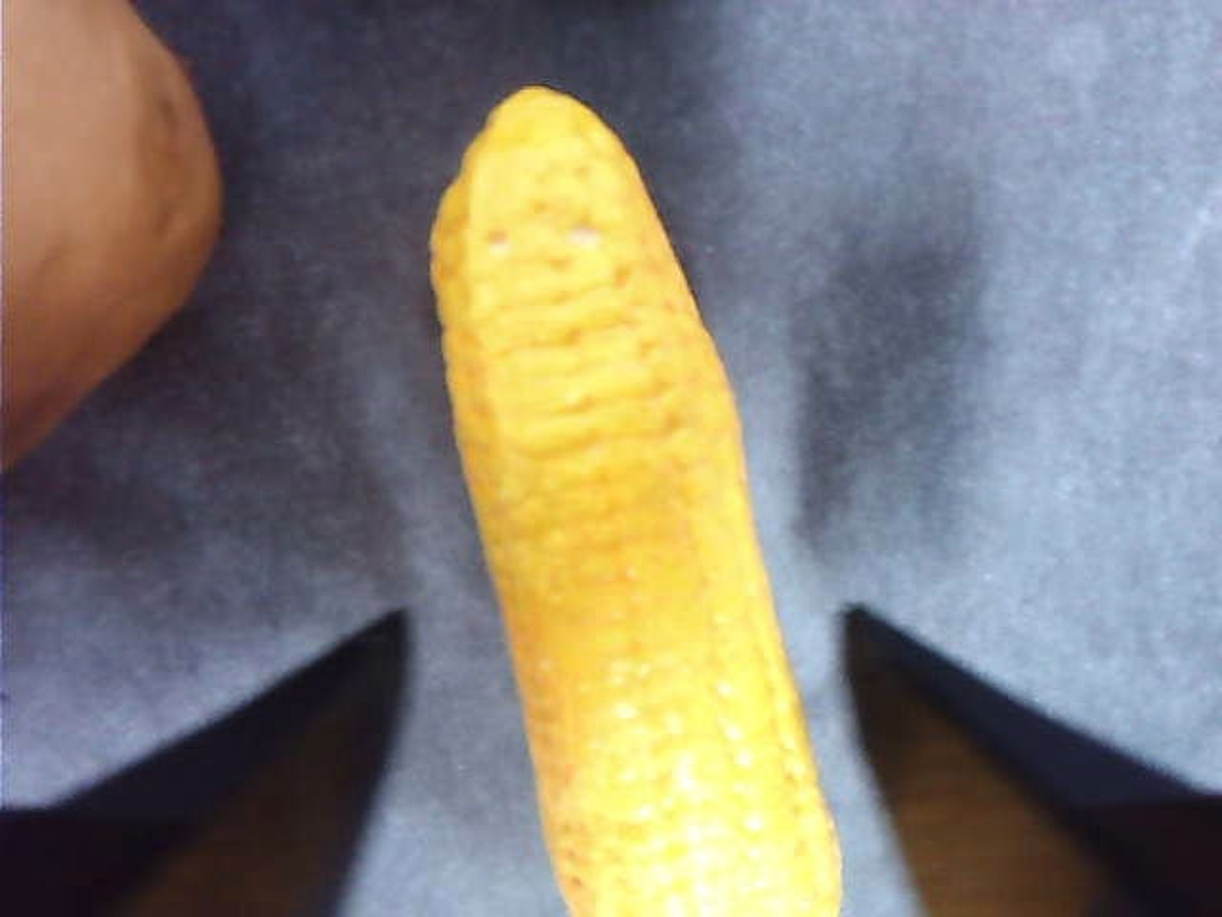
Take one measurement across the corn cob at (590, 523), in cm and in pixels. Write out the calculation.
Actual size ≈ 3.7 cm
Edge pixels: (483, 549), (747, 486)
Size in the image = √((747 − 483)² + (549 − 486)²) = 271 px
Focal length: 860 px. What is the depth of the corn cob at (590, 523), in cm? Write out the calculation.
Distance from the camera = focal length × actual size / size in the image = 860 × 3.7 / 271 = 11.7 cm
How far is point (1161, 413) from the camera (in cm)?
15.5
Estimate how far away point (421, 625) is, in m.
0.144
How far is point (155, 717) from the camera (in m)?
0.141
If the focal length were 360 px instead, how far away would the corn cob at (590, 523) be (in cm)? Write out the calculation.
Distance from the camera = focal length × actual size / size in the image = 360 × 3.7 / 271 = 4.9 cm
